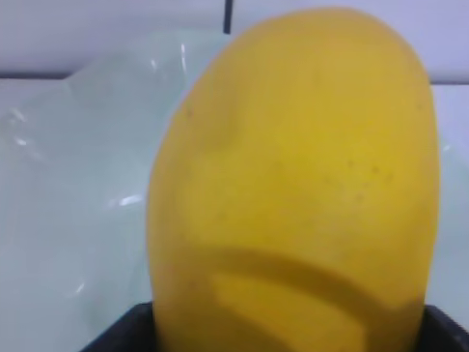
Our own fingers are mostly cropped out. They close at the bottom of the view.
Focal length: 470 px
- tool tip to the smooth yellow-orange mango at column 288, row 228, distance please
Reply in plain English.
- The gap between the jaw tips and the smooth yellow-orange mango at column 288, row 228 is about 1.9 in.
